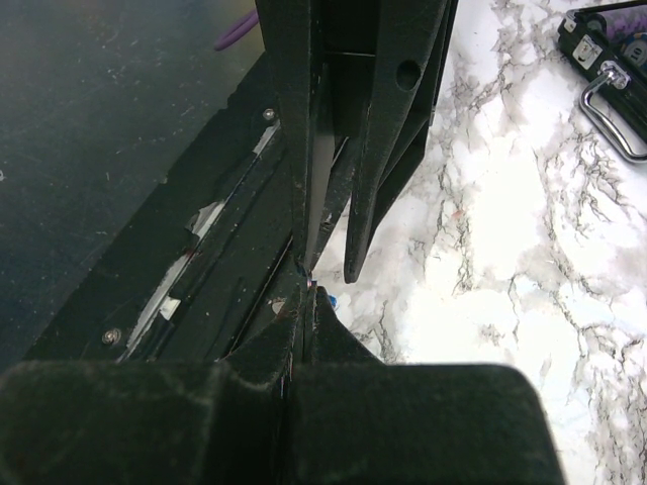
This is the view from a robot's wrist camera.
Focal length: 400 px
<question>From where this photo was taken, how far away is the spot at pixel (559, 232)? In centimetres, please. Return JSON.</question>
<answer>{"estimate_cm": 33.8}</answer>
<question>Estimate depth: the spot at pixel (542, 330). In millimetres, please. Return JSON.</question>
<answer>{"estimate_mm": 294}</answer>
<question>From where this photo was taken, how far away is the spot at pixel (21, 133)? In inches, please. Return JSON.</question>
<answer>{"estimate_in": 14.2}</answer>
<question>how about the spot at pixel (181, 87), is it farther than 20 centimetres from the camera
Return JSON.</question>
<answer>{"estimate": true}</answer>
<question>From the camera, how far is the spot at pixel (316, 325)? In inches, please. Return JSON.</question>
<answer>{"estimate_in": 4.1}</answer>
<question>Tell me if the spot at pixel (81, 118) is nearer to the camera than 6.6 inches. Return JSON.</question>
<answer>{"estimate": false}</answer>
